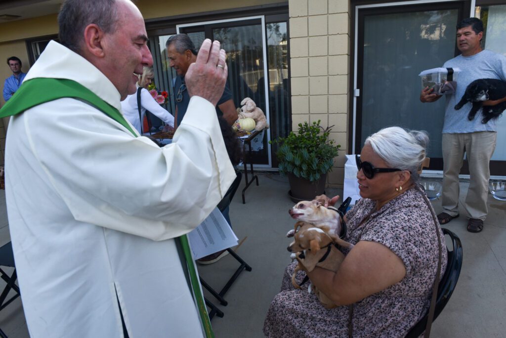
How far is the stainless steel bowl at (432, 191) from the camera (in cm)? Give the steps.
Edge pixels: (421, 184), (441, 184)
Physical size ≈ 26.3 cm
Size in pixels = 441 - 421 = 20 px
Focal length ≈ 340 px
Distance from the camera = focal length · physical size / size in pixels = 340 · 26.3 / 20 = 447.1 cm
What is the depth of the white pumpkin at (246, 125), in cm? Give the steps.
Edge pixels: (237, 123), (255, 124)
Physical size ≈ 24.1 cm
Size in pixels = √((255 - 237)² + (124 - 123)²) = 18 px
Distance from the camera = focal length · physical size / size in pixels = 340 · 24.1 / 18 = 455.2 cm
